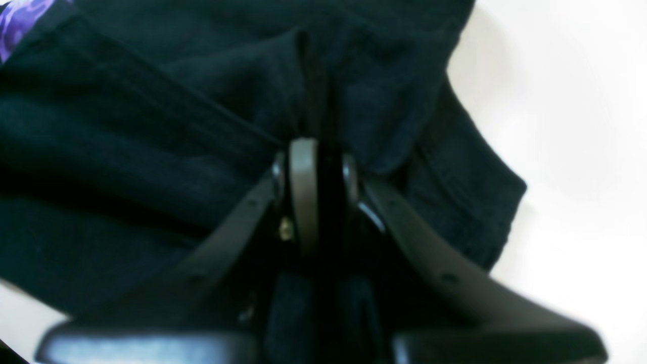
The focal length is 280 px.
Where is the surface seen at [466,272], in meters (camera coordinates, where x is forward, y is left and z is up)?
(0.057, -0.029, -0.019)

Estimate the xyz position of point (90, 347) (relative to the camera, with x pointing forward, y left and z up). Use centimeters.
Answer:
(3.8, 3.3, -2.3)

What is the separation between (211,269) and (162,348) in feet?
0.069

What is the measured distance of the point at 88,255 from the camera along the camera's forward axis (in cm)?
13.4

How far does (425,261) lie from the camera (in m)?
0.060

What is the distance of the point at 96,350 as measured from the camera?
3.8 centimetres

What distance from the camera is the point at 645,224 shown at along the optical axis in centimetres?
13.1

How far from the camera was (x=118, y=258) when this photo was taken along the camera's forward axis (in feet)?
0.440

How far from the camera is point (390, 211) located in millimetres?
77

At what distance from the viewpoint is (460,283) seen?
54mm

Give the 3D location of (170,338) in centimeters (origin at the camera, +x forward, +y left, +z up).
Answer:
(3.9, 2.2, -2.2)

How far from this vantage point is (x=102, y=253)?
13.5 cm

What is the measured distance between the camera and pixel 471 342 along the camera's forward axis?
0.038 m
